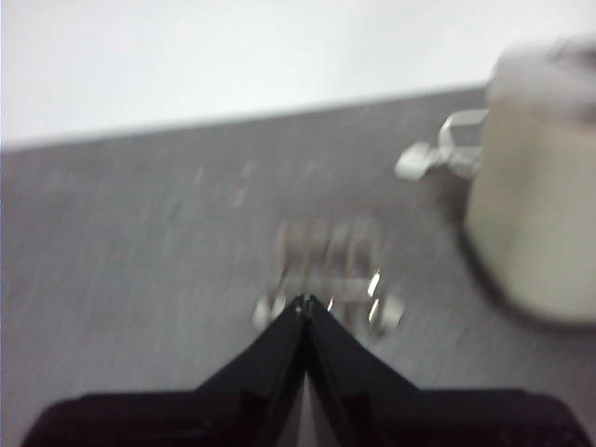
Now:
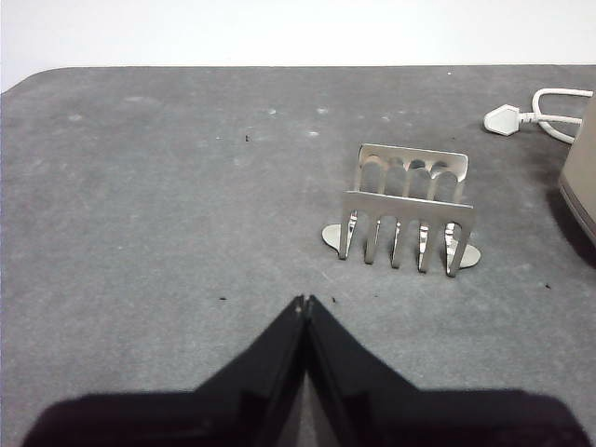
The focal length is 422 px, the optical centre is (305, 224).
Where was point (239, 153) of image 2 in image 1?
[169, 229]
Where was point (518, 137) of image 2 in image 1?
[428, 178]
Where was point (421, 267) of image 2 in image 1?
hidden
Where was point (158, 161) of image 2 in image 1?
[85, 252]
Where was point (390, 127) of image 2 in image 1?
[313, 180]
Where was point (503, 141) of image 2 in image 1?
[416, 182]
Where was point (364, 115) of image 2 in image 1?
[288, 169]
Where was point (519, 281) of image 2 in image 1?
[438, 333]
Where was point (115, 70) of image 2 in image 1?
[32, 147]
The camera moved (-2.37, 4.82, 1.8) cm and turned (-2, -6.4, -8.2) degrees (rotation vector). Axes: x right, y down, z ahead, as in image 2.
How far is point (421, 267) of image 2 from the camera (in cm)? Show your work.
Match in image 1: hidden, so can't triangulate
Estimated depth ≈ 29.9 cm
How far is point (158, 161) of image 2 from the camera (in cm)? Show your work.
Match in image 1: (85, 252)
Lens distortion: small
With the camera's turn undone = (85, 252) rotated by (2, 6.4, 8.2) degrees = (141, 209)
Disparity in y = 209 - 161 = 48 px
Pixels from centre = 209 - 224 = -15 px
Depth = (focal length × move down - pixels from centre × move ahead) / disparity = (422 × 4.82 - (-15) × 1.8) / 48 = (2034.04 - (-27)) / 48 = 2061.04 / 48 = 42.9 cm
